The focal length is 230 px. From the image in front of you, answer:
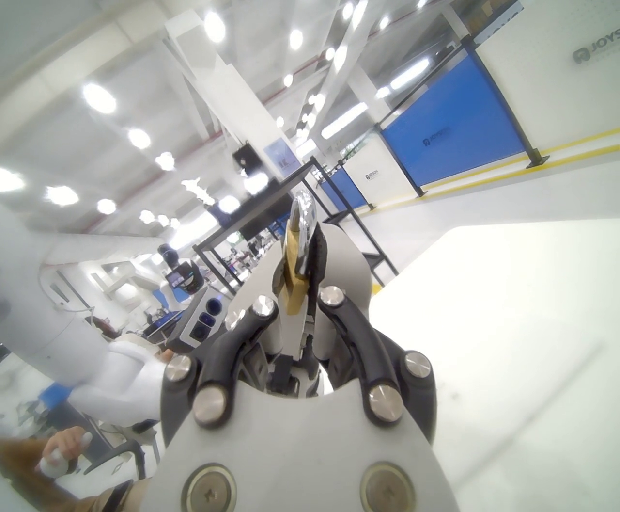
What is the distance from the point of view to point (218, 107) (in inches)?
160.57

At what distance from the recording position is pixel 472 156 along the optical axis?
2.150m

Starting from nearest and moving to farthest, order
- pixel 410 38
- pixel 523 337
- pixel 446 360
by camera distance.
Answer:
pixel 523 337 < pixel 446 360 < pixel 410 38

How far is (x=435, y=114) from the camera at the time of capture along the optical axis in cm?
214.3

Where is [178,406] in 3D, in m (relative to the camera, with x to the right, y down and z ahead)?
(-0.037, 0.046, 0.062)

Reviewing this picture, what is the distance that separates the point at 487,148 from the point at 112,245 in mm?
8267

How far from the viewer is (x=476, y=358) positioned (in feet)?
1.025

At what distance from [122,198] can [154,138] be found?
206.6 cm

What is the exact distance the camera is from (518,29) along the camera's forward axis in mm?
1338

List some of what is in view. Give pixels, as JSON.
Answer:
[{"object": "brass padlock", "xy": [293, 290]}]

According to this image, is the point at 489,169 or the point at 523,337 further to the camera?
the point at 489,169

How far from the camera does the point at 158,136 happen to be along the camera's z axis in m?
4.939

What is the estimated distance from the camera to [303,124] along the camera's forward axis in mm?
6759

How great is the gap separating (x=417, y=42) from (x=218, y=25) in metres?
5.506

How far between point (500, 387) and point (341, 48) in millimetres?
7034

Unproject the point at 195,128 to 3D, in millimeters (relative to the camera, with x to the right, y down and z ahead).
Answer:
(-2758, -2756, 5488)

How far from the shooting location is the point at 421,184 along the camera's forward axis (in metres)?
2.817

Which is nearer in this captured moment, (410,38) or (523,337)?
(523,337)
